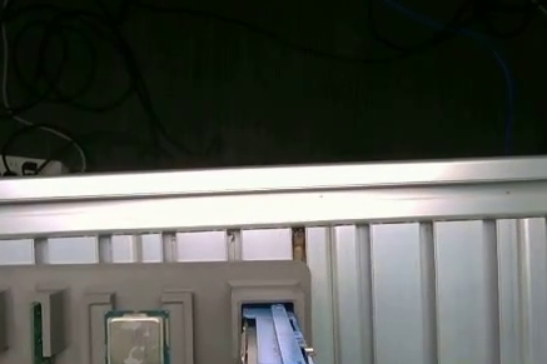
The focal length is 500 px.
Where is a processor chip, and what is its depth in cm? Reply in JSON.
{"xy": [134, 334], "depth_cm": 28.7}
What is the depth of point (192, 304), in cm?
29.3
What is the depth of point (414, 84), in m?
1.152
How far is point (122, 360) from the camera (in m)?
0.288
